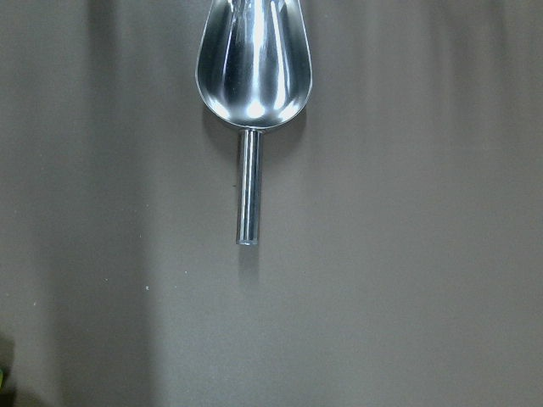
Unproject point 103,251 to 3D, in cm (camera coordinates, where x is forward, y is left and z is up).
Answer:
(35.0, 15.0, -4.4)

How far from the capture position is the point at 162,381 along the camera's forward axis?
1.167 ft

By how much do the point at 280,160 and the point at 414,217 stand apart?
0.469 feet

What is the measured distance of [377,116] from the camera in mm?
379

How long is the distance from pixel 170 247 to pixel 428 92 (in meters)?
0.29

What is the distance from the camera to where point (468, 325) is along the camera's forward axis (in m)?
0.39

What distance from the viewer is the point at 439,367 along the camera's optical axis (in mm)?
387

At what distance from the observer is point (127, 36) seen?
351 mm

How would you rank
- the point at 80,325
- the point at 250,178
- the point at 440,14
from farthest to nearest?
the point at 440,14 > the point at 80,325 > the point at 250,178

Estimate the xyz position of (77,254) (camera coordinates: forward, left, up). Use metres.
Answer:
(0.347, 0.173, -0.047)

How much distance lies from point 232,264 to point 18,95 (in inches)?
9.41

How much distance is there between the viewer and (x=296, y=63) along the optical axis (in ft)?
1.11

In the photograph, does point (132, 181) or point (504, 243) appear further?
point (504, 243)

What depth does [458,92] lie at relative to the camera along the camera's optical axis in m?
0.39

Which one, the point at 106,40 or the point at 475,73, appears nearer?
the point at 106,40

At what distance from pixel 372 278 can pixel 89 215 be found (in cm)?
26.8

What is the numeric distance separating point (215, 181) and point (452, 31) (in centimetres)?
27.7

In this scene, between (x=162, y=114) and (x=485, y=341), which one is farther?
(x=485, y=341)

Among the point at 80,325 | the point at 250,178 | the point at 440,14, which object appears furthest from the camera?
the point at 440,14

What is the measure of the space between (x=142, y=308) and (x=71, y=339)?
0.216ft

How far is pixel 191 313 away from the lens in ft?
1.18

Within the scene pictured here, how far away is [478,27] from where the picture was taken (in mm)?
391

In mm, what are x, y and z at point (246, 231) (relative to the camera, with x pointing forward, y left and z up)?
(311, 21, -24)
